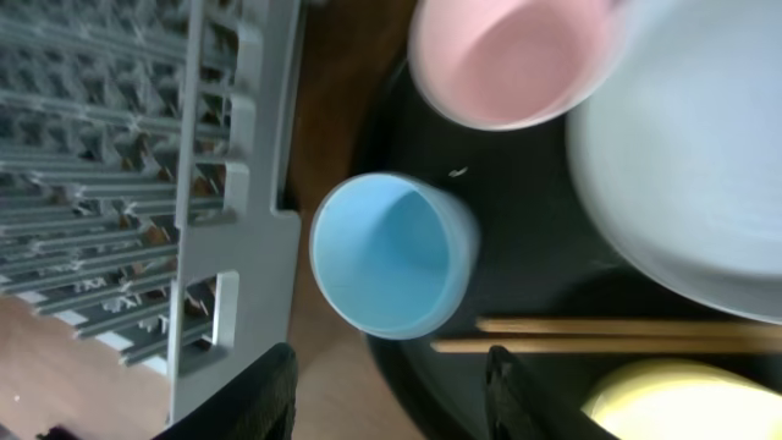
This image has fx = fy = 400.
Would 'it's to the right of the thin wooden chopstick at x=609, y=328' be a correct hint for locating the cup at x=395, y=230 in this photo? no
To slide the round black tray at x=552, y=273 away from the centre of the photo, which side of it should I push, right or left? left
Would a block dropped immediately to the image-left of the cup at x=395, y=230 crowd the space between the cup at x=395, y=230 and the thin wooden chopstick at x=609, y=328? no
